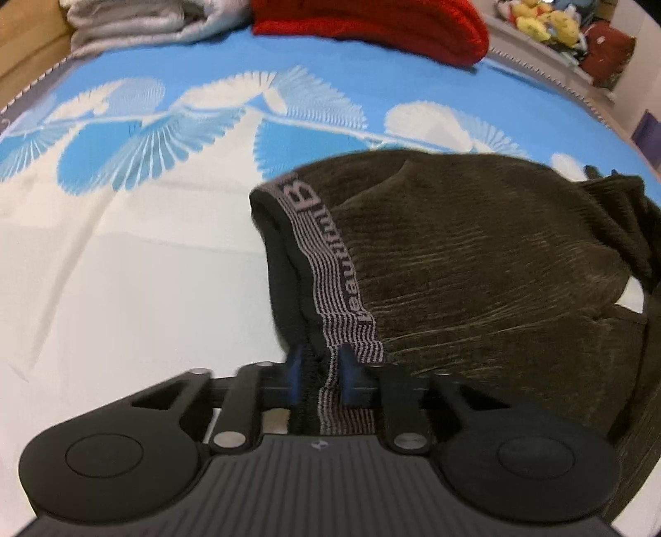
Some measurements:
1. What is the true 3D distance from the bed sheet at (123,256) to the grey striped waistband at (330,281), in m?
0.172m.
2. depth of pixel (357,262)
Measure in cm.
22.0cm.
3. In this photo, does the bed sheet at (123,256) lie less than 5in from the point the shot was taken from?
No.
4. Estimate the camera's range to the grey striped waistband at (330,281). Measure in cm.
20.4cm.
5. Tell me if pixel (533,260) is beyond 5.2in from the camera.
Yes.
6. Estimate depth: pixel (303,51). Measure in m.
0.489m.
